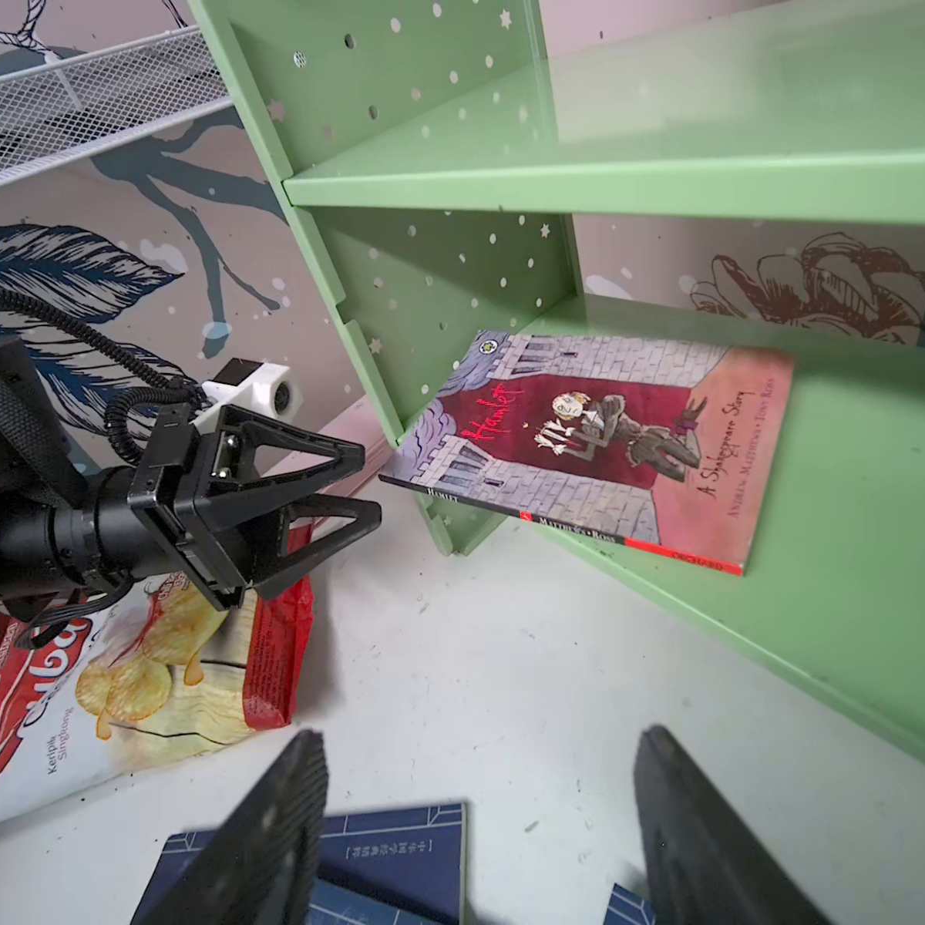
Q: If the book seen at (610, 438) were removed, would the number of items to the left of the gripper, from the camera's view, go down?
A: no
Q: From the camera's view, which side of the gripper, right or left, is the same side the book is on?
A: right
